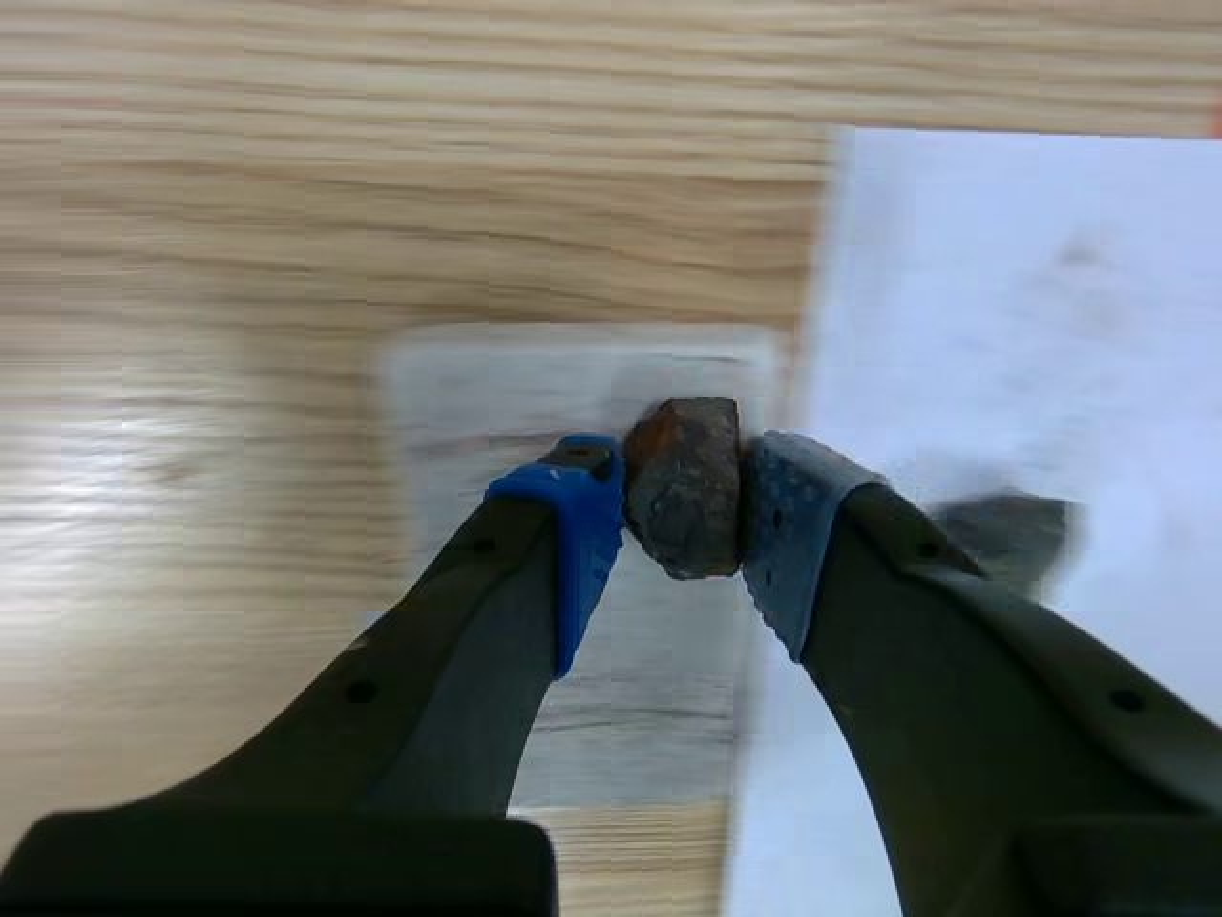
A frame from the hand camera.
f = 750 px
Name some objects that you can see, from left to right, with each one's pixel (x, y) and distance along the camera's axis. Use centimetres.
1. dark gray rock: [1016, 537], 12.4 cm
2. white paper sheet: [1041, 316], 11.8 cm

